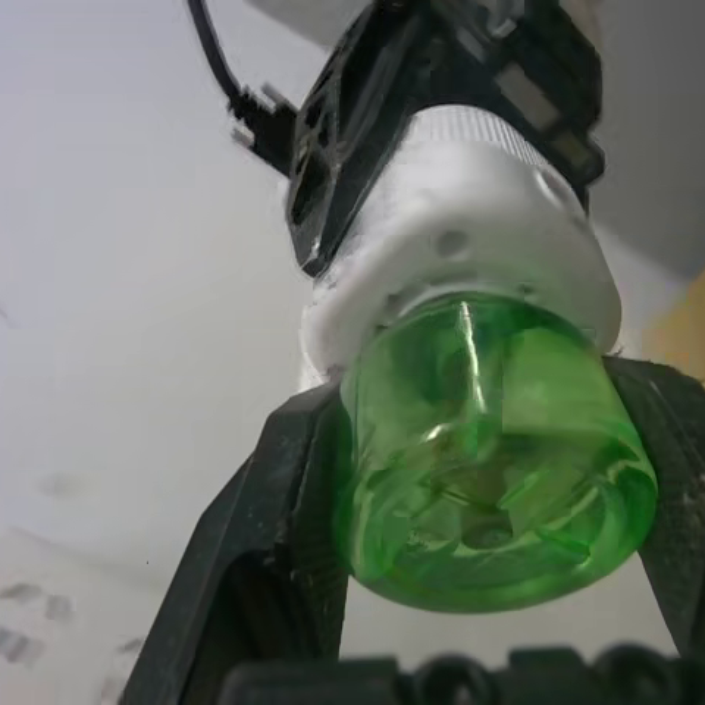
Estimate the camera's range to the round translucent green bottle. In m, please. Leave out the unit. 0.078
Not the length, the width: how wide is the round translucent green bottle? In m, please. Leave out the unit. 0.038
